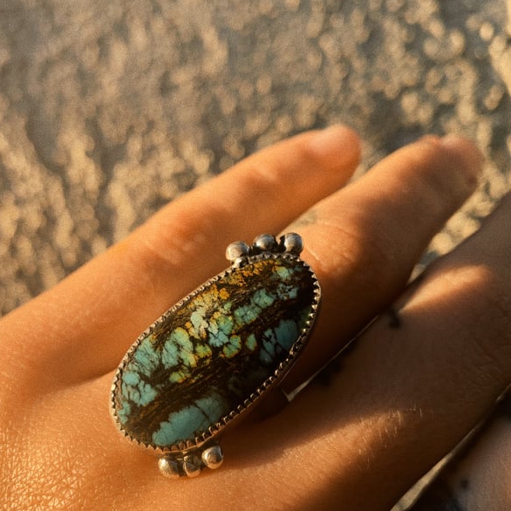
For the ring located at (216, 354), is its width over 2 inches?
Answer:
no
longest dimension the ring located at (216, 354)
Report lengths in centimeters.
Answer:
~4.4 centimeters
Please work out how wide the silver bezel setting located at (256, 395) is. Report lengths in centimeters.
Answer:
~2.3 centimeters
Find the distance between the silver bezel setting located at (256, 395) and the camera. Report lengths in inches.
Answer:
~8.3 inches
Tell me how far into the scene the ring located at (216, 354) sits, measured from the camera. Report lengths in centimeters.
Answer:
~20.9 centimeters
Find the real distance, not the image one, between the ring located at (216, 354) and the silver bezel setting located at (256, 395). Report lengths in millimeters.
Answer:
~10 millimeters
